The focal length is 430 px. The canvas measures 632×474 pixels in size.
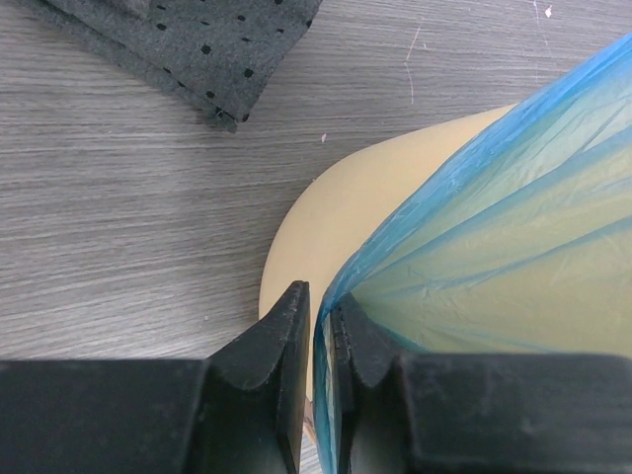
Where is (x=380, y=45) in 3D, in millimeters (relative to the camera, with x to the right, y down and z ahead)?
(45, -132, 293)

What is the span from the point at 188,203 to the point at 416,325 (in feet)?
0.53

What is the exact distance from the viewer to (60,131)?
209mm

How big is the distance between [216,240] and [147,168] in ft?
0.18

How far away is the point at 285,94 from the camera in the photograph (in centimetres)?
26.3

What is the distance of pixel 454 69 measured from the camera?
326mm

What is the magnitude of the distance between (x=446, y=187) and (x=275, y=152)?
15.5cm

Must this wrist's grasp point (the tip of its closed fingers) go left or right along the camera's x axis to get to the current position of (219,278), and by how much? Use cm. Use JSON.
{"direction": "left", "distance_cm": 5.7}

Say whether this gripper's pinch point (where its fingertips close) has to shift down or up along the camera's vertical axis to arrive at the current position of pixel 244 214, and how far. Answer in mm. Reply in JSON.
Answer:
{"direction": "up", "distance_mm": 32}

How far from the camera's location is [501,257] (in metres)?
0.12

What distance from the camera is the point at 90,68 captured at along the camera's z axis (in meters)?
0.21

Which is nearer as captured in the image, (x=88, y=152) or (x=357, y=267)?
(x=357, y=267)

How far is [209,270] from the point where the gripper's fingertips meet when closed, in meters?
0.12

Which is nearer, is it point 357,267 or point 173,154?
point 357,267

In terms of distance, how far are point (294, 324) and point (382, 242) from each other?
0.04 m

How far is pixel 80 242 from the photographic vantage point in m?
0.22

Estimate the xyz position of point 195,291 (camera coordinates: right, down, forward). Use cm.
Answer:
(-6.9, 3.1, 24.5)

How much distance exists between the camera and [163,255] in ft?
0.77

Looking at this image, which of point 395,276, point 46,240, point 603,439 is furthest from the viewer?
point 46,240

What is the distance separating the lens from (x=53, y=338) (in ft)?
0.70

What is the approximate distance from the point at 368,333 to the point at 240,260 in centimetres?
17.0

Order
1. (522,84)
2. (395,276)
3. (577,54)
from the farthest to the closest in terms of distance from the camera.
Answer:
(577,54) > (522,84) > (395,276)

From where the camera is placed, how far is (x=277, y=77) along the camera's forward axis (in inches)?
10.23

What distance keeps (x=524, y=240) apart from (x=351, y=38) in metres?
0.21

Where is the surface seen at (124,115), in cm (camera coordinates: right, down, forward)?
(-9.9, -6.3, 22.2)

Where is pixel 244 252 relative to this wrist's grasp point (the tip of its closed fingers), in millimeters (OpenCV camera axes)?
(-43, -10, 108)

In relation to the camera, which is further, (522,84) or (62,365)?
(522,84)
